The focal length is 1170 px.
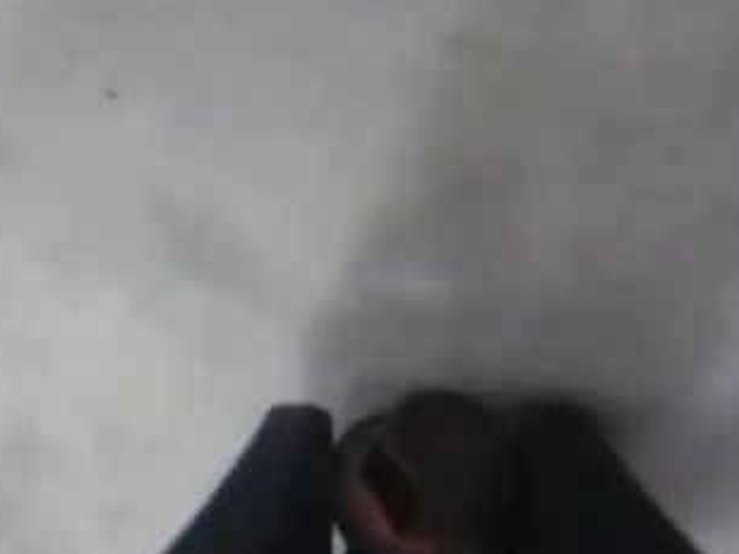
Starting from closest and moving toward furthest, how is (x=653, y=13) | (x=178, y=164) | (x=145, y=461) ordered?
(x=653, y=13), (x=178, y=164), (x=145, y=461)

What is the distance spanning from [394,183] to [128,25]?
0.030 metres

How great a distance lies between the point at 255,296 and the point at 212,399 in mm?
15

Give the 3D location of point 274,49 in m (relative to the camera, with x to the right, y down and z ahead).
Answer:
(-0.009, -0.021, 0.108)

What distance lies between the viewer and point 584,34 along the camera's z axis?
97mm

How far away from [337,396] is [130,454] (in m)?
0.029

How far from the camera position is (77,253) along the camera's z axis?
127 mm

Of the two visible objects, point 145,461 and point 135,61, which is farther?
point 145,461

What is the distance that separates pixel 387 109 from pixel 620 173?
0.022 m

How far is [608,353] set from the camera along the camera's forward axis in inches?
4.37

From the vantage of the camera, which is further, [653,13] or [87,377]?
[87,377]

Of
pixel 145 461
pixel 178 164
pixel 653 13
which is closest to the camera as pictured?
pixel 653 13

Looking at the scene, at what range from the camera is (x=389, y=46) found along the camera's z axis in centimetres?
10.4

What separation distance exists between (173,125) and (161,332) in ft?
0.080

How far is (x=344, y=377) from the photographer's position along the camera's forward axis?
0.403 feet

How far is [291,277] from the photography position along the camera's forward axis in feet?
0.391

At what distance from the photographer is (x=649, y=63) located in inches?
3.81

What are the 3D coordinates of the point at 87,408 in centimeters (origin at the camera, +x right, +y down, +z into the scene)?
(-3.2, 1.5, 13.7)

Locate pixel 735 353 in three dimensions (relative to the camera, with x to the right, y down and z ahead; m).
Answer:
(0.033, 0.007, 0.107)

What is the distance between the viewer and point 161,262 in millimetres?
124

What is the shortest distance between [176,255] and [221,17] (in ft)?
0.088

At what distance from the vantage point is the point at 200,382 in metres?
0.130

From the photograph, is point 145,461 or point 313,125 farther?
point 145,461
